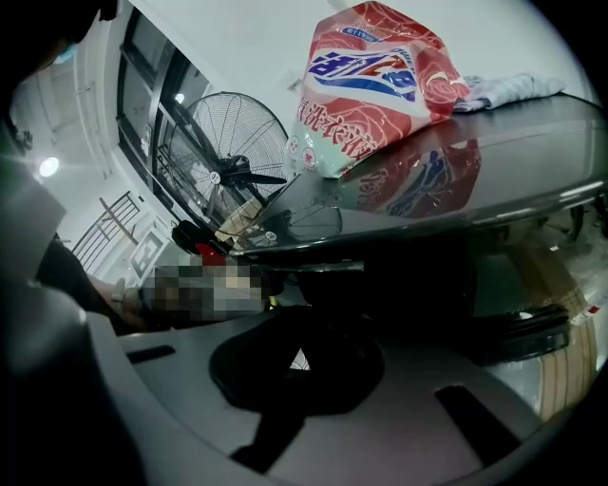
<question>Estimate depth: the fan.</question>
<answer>638 mm</answer>
